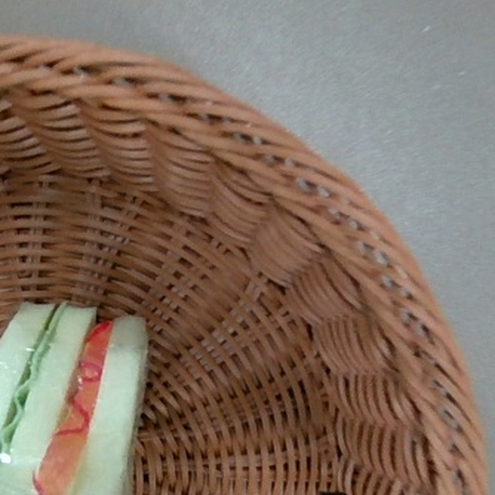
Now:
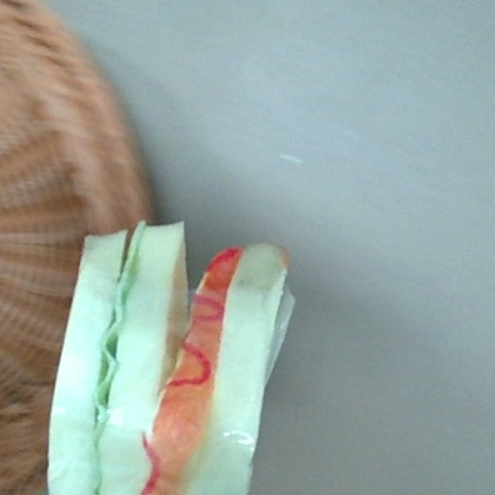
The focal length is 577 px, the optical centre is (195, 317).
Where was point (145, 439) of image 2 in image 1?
moved
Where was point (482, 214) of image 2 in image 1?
out of view
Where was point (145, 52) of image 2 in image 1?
[467, 343]
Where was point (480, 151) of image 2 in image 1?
out of view
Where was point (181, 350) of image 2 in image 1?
moved
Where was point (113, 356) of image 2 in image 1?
moved
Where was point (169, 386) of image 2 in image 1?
moved
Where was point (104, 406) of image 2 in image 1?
moved
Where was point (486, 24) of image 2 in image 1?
out of view
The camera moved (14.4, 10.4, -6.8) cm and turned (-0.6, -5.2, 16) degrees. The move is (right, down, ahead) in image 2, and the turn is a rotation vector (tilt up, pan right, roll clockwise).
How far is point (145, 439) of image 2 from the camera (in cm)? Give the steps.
Match in image 1: it moved, so can't triangulate
Estimated depth: about 12.7 cm
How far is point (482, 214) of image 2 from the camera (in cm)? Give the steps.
Match in image 1: out of view, so can't triangulate
Estimated depth: about 28.1 cm
